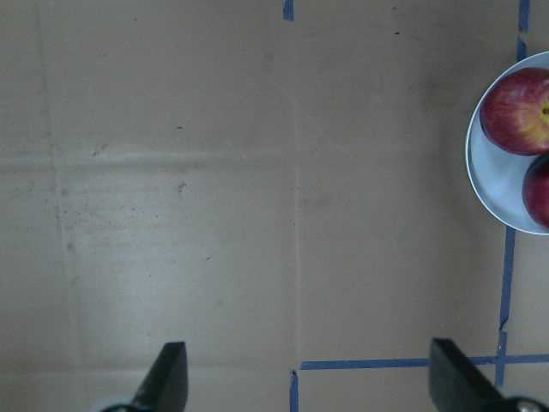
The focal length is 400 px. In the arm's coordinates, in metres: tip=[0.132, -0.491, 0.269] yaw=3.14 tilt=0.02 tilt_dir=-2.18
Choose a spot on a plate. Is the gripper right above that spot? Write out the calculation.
Plate: at (496, 171)
Where the gripper would land: (286, 239)
Gap right in the image ≈ 0.217 m
Gap up in the image ≈ 0.067 m
Image right, in the arm's axes = (cos(yaw), sin(yaw)) = (cos(3.14), sin(3.14)) = (-1.000, 0.002)
Image up, in the arm's axes = (-sin(yaw), cos(yaw)) = (-0.002, -1.000)
Move = gap right × image right + gap up × image up = 0.217 × (-1.000, 0.002) + 0.067 × (-0.002, -1.000) = (-0.217, -0.067) m
Goal = tip + move = (0.132, -0.491) + (-0.217, -0.067) = (-0.085, -0.558) m
Distance to move = √((-0.217)² + (-0.067)²) = 0.227 m
Lined up (within 0.02 m)? 0.227 ≥ 0.02, so no
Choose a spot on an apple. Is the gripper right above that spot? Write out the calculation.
Apple: at (515, 106)
Where the gripper would land: (286, 239)
Gap right in the image ≈ 0.196 m
Gap up in the image ≈ 0.122 m
Image right, in the arm's axes = (cos(yaw), sin(yaw)) = (cos(3.14), sin(3.14)) = (-1.000, 0.002)
Image up, in the arm's axes = (-sin(yaw), cos(yaw)) = (-0.002, -1.000)
Move = gap right × image right + gap up × image up = 0.196 × (-1.000, 0.002) + 0.122 × (-0.002, -1.000) = (-0.196, -0.122) m
Goal = tip + move = (0.132, -0.491) + (-0.196, -0.122) = (-0.064, -0.613) m
Distance to move = √((-0.196)² + (-0.122)²) = 0.231 m
Lined up (within 0.02 m)? 0.231 ≥ 0.02, so no
